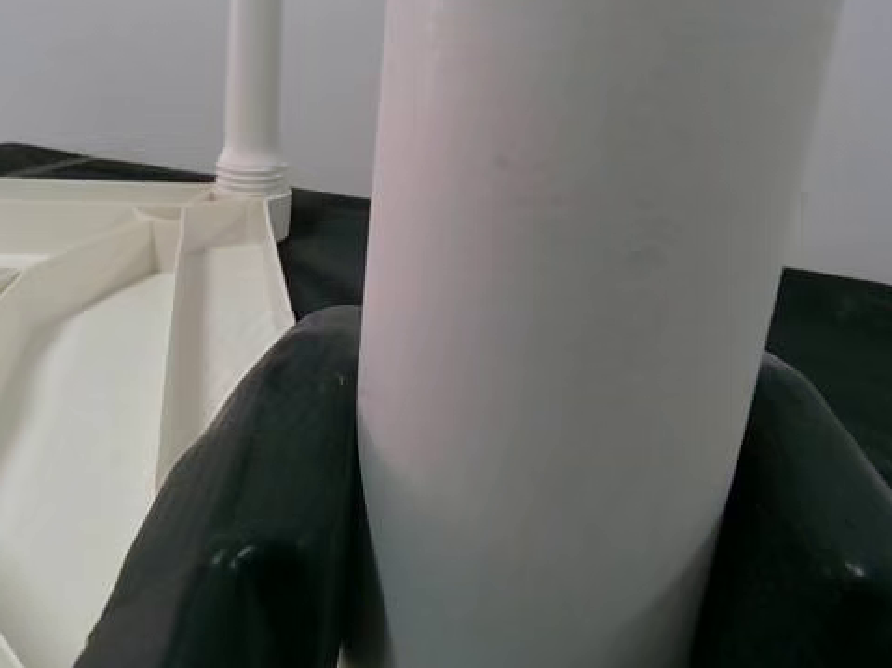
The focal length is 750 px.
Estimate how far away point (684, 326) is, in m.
0.055
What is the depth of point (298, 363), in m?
0.069
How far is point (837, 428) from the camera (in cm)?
6.6
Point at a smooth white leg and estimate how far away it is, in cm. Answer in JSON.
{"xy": [615, 2], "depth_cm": 5.1}
